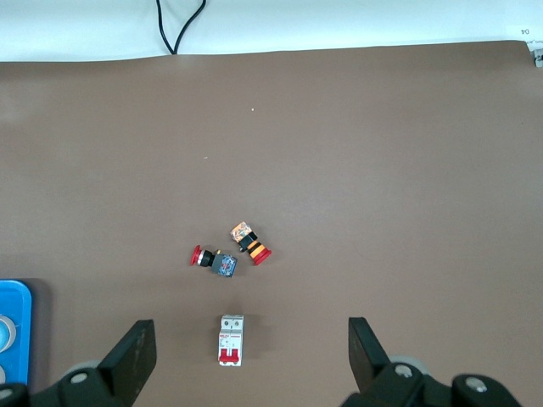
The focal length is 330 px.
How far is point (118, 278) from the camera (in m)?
0.59
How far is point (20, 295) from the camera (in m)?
0.58
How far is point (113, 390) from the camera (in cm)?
11.1
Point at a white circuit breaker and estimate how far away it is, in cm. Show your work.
Position in the image: (231, 337)
Endpoints: (219, 339), (242, 340)
Apparent span = sqrt((242 - 219)**2 + (340 - 339)**2) = 23 px
Actual span ~ 3.7 cm
Distance from the camera = focal length * actual span / apparent span = 330 * 3.7 / 23 = 53.1 cm
